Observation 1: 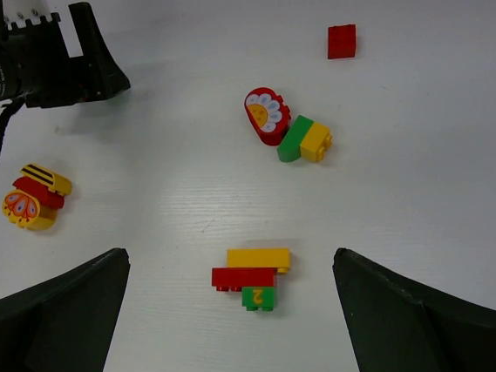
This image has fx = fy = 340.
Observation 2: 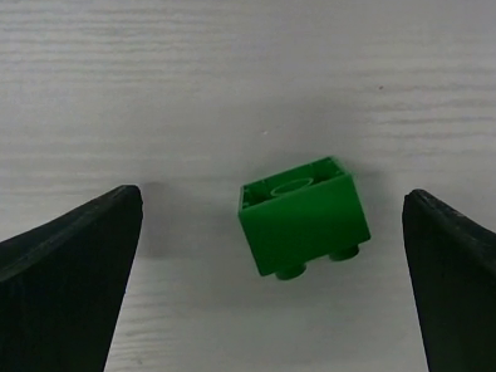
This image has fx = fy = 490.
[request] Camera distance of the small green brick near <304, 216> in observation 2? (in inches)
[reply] 5.0 in.
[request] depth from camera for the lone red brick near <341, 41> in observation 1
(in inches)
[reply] 15.7 in.
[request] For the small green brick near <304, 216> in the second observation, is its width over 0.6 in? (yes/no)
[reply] Yes.
